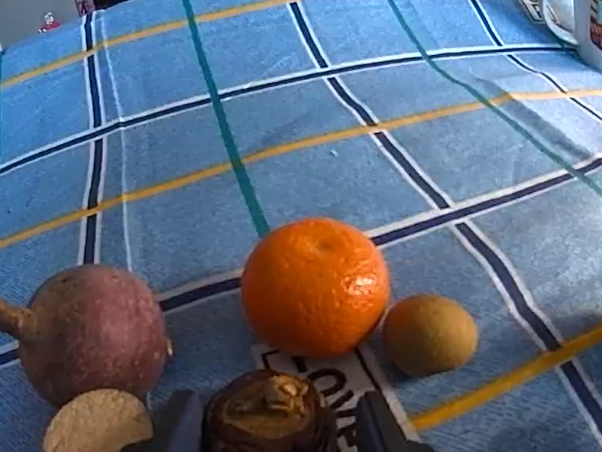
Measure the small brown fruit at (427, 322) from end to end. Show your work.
Real span ≈ 2.4 cm
Edges: (421, 294), (438, 373)
Span in pixels = √((438 − 421)² + (373 − 294)²) = 81 px
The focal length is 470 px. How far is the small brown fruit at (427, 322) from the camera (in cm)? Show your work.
Distance from the camera = focal length × real span / span in pixels = 470 × 2.4 / 81 = 13.9 cm
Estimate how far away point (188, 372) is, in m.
0.154
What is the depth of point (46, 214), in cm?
23.1
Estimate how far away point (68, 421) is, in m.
0.114
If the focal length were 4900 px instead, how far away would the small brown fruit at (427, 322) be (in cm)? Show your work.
Distance from the camera = focal length × real span / span in pixels = 4900 × 2.4 / 81 = 145.2 cm
